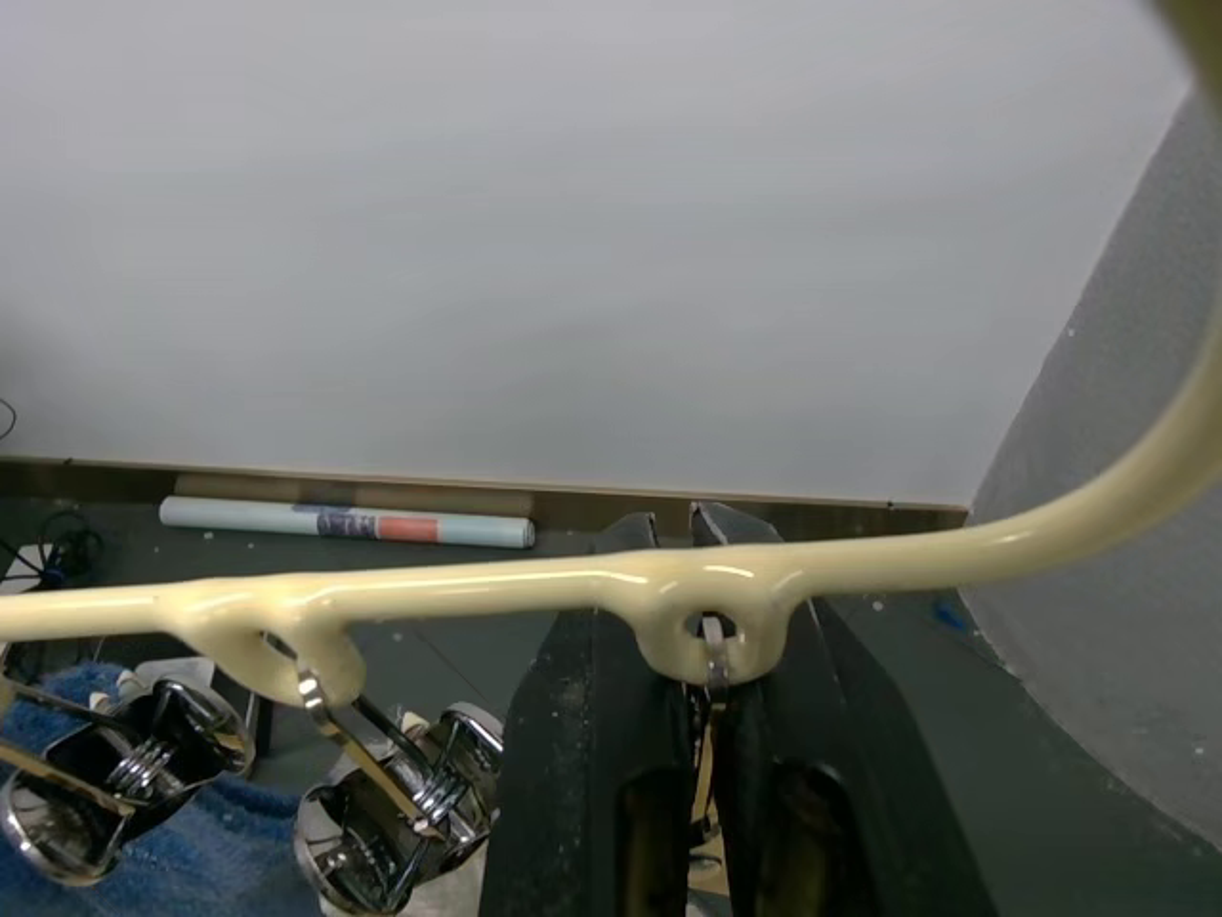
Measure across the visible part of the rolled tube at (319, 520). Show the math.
Real size ~ 58.9 cm
Opposite edges: (159, 511), (534, 534)
Size in the image = sqrt((534 - 159)**2 + (534 - 511)**2) = 376 px
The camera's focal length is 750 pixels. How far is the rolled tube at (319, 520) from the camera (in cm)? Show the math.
Distance from the camera = focal length * real size / size in the image = 750 * 58.9 / 376 = 117.5 cm
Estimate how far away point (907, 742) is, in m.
0.06
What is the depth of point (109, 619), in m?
0.07
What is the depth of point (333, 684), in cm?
7.1
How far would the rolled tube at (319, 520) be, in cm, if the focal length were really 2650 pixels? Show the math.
Distance from the camera = focal length * real size / size in the image = 2650 * 58.9 / 376 = 415.1 cm
